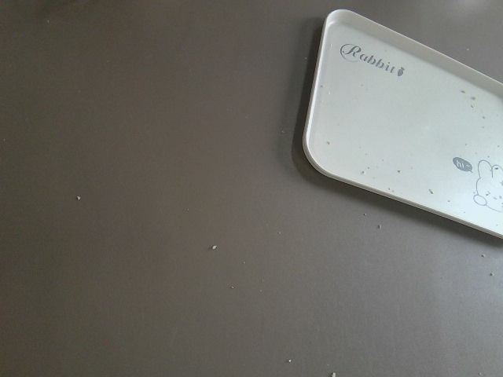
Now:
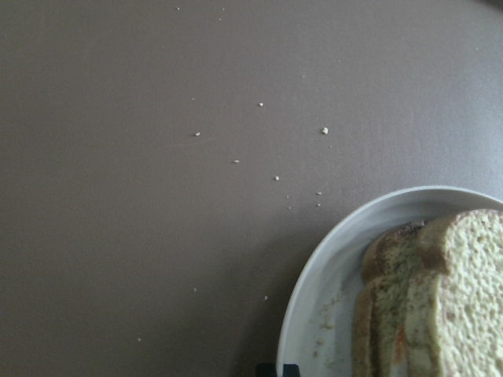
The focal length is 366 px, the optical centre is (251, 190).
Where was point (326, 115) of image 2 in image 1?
[334, 360]
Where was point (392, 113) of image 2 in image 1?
[381, 349]
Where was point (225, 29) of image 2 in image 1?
[264, 297]
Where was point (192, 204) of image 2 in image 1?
out of view
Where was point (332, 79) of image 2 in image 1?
[338, 327]
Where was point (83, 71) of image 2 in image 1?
[171, 353]
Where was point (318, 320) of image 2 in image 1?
out of view
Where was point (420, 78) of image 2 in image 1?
[401, 313]
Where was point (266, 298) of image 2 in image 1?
out of view
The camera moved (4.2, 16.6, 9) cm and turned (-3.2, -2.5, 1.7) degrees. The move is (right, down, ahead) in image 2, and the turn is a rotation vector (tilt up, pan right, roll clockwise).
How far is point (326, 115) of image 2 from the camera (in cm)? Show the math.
In image 1: (334, 360)
Lens distortion: small
Corrected for the turn = (334, 360) rotated by (3.2, 2.5, -1.7) degrees = (353, 335)
Shift in y = 335 - 115 = 220 px
Pixels from centre = 335 - 190 = 145 px
Depth = (focal length · move down - pixels from centre · move ahead) / shift = (366 · 16.6 - 145 · 9) / 220 = (6075.6 - 1305) / 220 = 4770.6 / 220 = 21.7 cm
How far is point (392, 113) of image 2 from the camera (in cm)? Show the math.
In image 1: (381, 349)
Lens distortion: small
Corrected for the turn = (381, 349) rotated by (3.2, 2.5, -1.7) degrees = (401, 324)
Shift in y = 324 - 113 = 211 px
Pixels from centre = 324 - 190 = 134 px
Depth = (focal length · move down - pixels from centre · move ahead) / shift = (366 · 16.6 - 134 · 9) / 211 = (6075.6 - 1206) / 211 = 4869.6 / 211 = 23.1 cm
